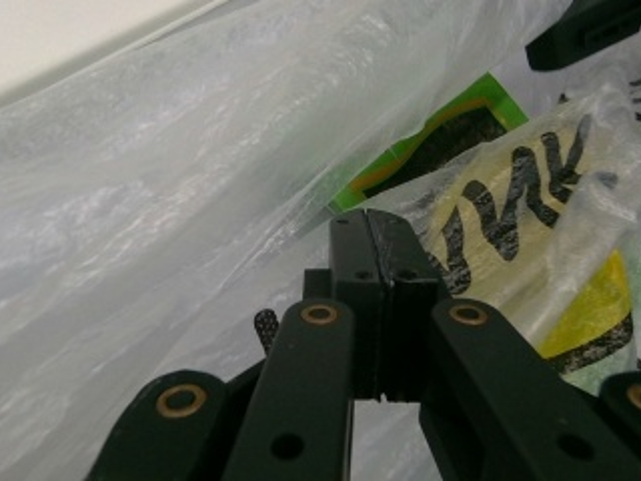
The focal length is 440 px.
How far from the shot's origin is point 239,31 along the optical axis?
0.562ft

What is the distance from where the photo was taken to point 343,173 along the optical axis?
0.548 ft

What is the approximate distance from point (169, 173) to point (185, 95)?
3.2cm

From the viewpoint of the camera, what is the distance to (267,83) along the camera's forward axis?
16.7 centimetres

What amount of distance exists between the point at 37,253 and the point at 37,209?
0.01m

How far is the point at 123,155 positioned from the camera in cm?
14.4

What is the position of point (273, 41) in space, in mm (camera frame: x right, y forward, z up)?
(-19, 176, 81)

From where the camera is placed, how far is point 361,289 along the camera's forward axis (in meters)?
0.08

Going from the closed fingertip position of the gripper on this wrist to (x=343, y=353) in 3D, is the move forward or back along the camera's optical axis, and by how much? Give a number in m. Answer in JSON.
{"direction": "back", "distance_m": 0.047}

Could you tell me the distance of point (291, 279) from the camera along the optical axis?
14.0 centimetres

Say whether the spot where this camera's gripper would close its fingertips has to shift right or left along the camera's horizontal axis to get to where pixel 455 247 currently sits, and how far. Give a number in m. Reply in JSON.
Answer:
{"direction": "right", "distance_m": 0.032}

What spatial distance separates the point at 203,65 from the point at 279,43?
0.111ft

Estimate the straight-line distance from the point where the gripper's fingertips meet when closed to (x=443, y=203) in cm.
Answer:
4.9

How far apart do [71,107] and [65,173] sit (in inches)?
0.86

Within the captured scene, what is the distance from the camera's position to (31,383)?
0.12m

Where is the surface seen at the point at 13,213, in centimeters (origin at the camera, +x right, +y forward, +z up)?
(-9.1, 12.7, 0.8)

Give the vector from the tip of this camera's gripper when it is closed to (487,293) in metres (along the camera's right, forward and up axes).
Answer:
(0.040, 0.020, -0.014)

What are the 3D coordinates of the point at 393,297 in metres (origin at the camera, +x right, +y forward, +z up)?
(0.014, 0.081, -0.011)

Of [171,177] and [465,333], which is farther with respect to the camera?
[171,177]

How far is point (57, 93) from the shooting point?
13.6 cm

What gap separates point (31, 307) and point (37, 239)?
2.0 cm

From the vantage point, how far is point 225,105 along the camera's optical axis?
16.0 centimetres

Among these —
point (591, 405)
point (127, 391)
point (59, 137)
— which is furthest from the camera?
point (59, 137)

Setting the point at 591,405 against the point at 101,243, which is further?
the point at 101,243

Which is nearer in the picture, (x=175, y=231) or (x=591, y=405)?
(x=591, y=405)

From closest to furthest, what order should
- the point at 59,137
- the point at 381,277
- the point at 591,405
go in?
the point at 591,405, the point at 381,277, the point at 59,137

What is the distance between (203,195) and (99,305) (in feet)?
0.14
